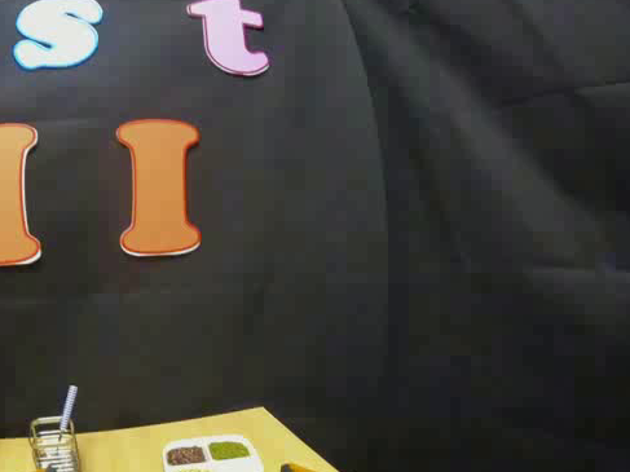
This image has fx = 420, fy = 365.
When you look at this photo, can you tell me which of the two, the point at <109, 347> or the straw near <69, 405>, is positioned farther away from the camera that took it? point at <109, 347>
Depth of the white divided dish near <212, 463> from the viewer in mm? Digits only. 545
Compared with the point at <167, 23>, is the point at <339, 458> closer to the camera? no
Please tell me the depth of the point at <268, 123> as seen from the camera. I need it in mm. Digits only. 887
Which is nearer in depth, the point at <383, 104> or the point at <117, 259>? point at <117, 259>
